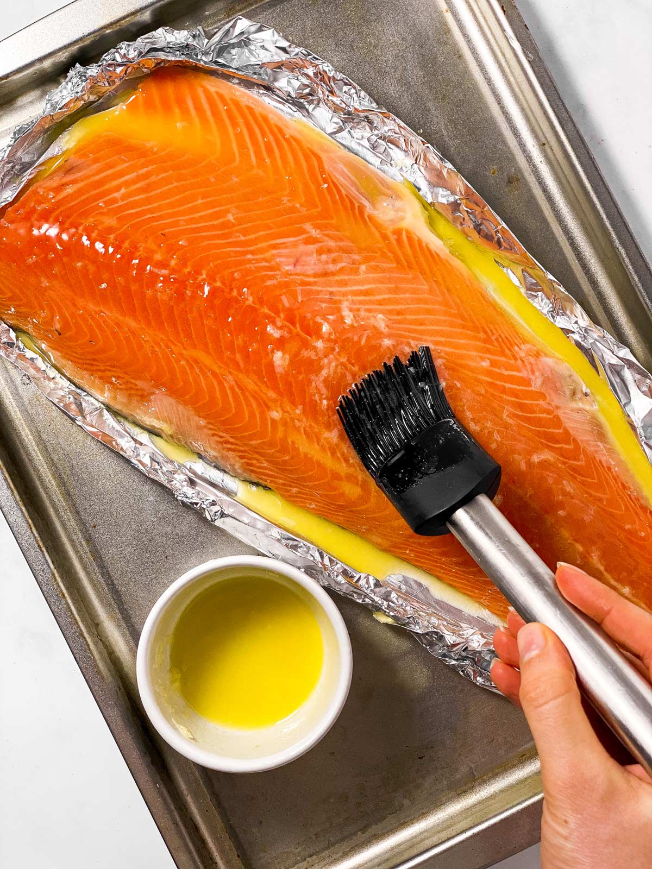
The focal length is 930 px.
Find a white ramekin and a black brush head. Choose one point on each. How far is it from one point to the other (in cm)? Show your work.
White ramekin: pixel (230, 740), depth ≈ 41.4 cm
Black brush head: pixel (415, 442), depth ≈ 37.3 cm
Gap across the image ≈ 15.4 cm
Depth gap = 41.4 - 37.3 = 4.1 cm
Straight-line distance = sqrt(gap across the image^2 + depth gap^2) = sqrt(15.4^2 + 4.1^2) = 15.9 cm
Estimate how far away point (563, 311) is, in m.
0.424
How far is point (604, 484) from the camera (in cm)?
39.3
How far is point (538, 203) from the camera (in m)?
0.447
